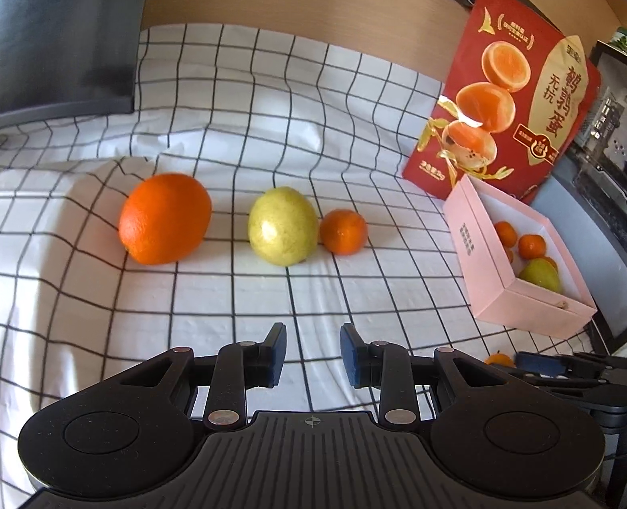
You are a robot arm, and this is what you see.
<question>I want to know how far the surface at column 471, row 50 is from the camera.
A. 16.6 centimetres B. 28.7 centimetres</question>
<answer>B</answer>
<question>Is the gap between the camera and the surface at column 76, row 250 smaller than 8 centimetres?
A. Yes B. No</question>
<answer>B</answer>
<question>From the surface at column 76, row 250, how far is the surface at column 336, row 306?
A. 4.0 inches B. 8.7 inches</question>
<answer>B</answer>
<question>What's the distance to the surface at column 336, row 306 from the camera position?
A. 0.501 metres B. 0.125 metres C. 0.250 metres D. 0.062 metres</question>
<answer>C</answer>
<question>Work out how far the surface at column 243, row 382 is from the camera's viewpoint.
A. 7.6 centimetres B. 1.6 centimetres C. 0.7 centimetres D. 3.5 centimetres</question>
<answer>A</answer>
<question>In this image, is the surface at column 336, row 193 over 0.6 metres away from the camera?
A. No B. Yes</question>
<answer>A</answer>
